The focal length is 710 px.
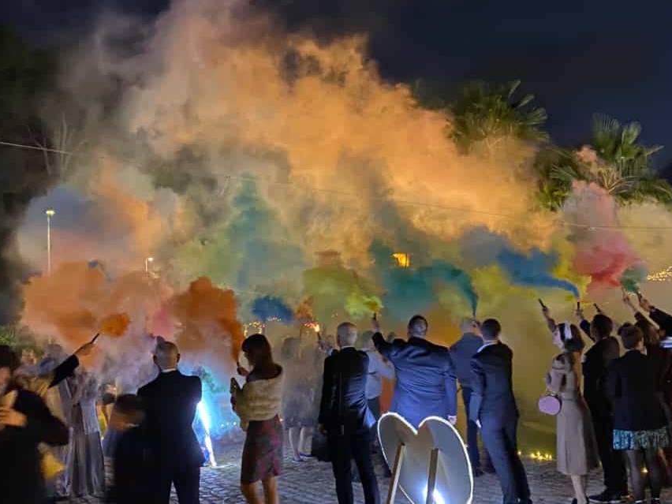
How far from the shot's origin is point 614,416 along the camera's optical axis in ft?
18.6

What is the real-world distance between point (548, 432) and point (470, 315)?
58.2 inches

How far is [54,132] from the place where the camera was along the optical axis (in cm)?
675

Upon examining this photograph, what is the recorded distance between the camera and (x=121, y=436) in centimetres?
497

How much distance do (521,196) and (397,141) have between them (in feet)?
4.59

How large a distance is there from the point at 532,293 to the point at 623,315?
88cm

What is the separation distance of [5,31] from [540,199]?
18.1 ft

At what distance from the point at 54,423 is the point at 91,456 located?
7.40ft

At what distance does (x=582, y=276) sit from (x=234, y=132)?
12.1ft

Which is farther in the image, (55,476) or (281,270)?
(281,270)

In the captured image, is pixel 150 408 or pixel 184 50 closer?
pixel 150 408

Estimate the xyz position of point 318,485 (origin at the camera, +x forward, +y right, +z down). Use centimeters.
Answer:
(639, -16, 211)

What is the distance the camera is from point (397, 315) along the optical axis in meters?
7.45

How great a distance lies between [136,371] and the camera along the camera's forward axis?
6.30 m

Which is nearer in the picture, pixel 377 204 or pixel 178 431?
pixel 178 431

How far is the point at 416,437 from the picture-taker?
4.13 metres

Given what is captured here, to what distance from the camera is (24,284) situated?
21.5 feet

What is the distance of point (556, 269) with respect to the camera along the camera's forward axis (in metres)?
6.86

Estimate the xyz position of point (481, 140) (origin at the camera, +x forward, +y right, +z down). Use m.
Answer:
(7.28, 1.49, -1.15)

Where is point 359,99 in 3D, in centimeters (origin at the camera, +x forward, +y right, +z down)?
(721, 24, -155)

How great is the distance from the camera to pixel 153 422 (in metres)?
4.86
